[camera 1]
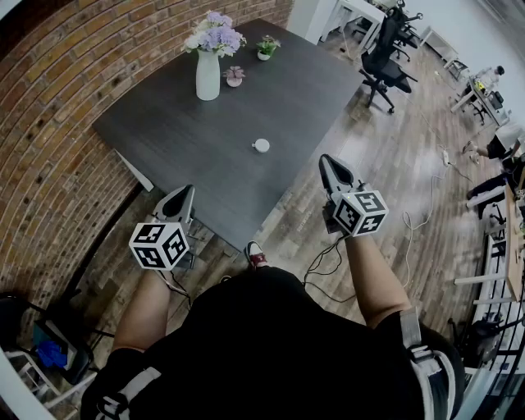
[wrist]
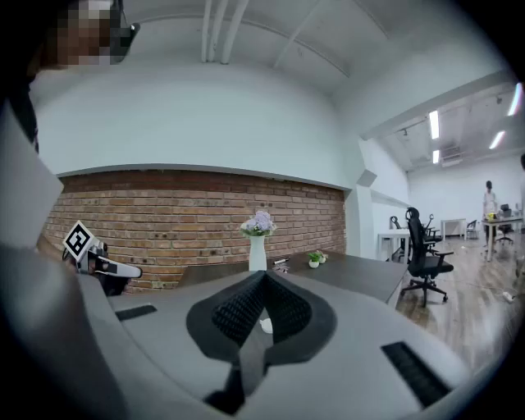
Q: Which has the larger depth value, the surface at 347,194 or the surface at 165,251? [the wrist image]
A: The surface at 347,194.
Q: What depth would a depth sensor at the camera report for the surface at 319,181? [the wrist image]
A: 112.2 cm.
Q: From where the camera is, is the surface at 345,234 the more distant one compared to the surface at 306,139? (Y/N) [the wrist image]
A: Y.
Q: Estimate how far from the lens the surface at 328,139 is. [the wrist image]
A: 128.3 cm.
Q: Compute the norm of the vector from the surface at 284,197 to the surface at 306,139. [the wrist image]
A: 65.3 cm.
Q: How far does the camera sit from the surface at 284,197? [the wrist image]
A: 110.5 cm.
